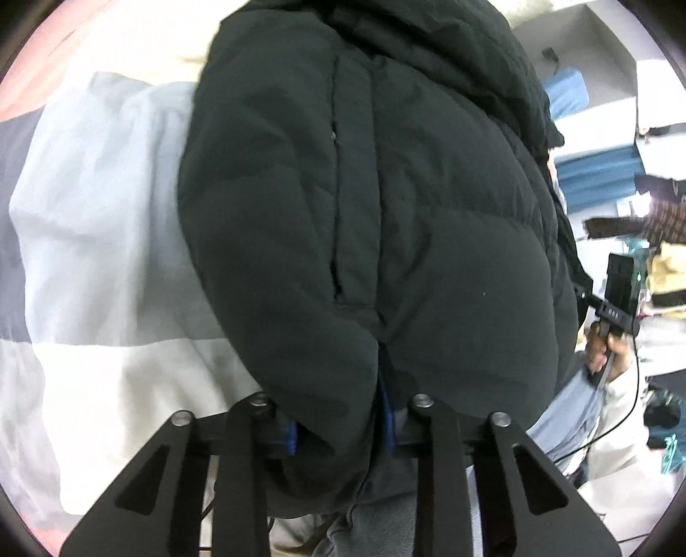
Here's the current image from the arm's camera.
Checking the spot at pixel <249, 202> against the big dark puffer jacket at <386, 193>, the farther from the camera turns out to be the big dark puffer jacket at <386, 193>.
Checking the spot at pixel <440, 73> against the spot at pixel <391, 71>, the farther from the camera turns out to be the spot at pixel <440, 73>.
Checking the spot at pixel <136, 379> against the spot at pixel <489, 378>, the farther from the camera turns out to be the spot at pixel <489, 378>.
